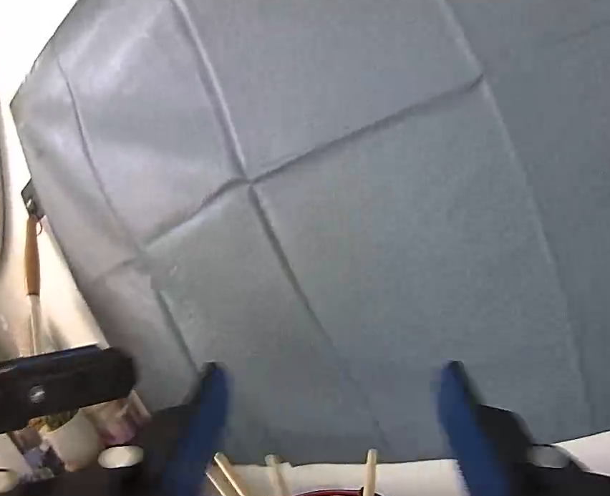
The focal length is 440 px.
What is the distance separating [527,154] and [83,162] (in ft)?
1.575

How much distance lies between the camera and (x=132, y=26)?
0.385 metres

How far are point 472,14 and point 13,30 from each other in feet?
2.082

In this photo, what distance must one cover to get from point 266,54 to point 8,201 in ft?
1.903

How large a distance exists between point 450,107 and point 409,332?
17.9 cm

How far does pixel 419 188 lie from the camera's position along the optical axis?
0.995 feet

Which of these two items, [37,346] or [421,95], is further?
[37,346]

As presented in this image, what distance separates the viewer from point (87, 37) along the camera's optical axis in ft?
1.385

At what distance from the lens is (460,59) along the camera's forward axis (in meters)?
0.260

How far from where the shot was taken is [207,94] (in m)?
0.366

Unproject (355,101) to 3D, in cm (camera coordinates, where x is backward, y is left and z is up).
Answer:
(-30.5, -3.6, 10.6)

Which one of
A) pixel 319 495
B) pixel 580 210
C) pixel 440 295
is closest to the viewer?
pixel 319 495

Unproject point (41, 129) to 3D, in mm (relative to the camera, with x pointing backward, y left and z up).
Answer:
(-522, 371, 167)

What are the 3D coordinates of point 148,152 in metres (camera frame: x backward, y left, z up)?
(-0.425, 0.161, 0.098)

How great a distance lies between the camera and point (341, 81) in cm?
30.6

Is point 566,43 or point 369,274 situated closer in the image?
point 566,43

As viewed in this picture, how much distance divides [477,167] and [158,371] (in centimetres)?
47.2

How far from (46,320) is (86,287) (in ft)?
0.695

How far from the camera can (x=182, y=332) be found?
1.614 feet

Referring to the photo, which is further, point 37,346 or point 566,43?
point 37,346

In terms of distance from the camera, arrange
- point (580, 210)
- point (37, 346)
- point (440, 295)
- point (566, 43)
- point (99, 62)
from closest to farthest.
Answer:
point (566, 43) → point (580, 210) → point (440, 295) → point (99, 62) → point (37, 346)

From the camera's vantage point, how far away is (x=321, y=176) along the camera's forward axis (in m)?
0.337

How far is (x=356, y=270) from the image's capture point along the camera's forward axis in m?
0.349
